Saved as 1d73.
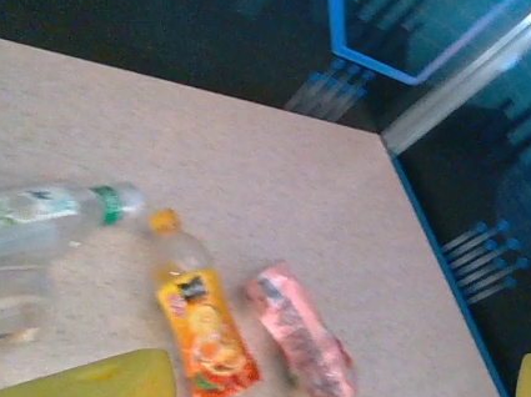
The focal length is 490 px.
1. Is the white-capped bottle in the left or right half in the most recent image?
left
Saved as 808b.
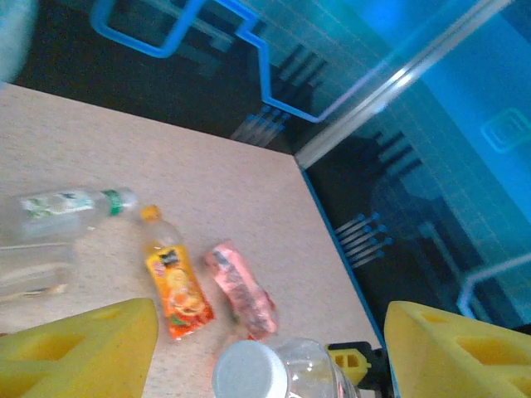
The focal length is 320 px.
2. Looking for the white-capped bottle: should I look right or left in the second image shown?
left
